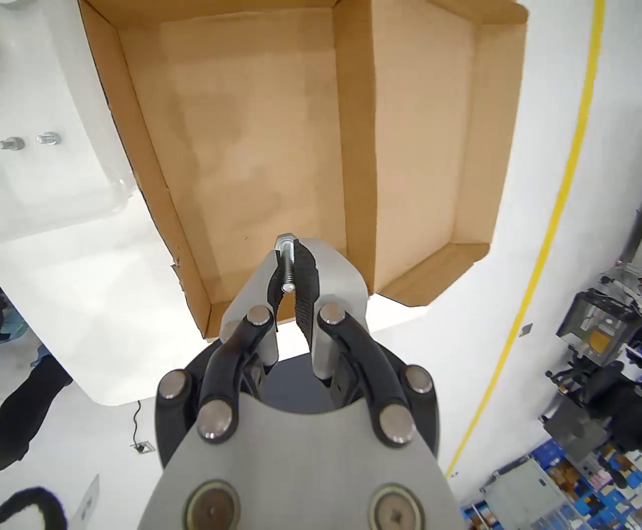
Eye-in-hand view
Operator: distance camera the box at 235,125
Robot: Approximately 24.9 centimeters.
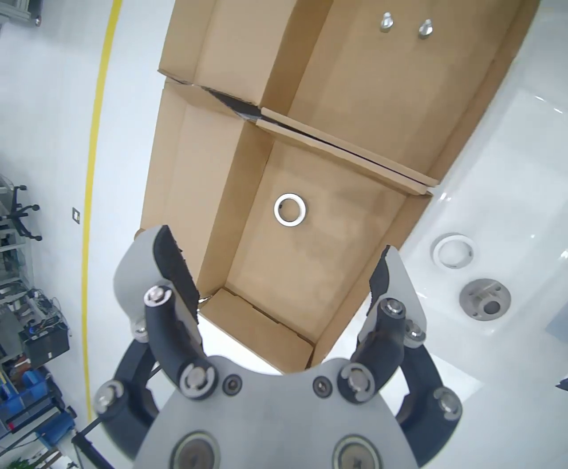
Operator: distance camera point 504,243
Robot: Approximately 23.5 centimeters.
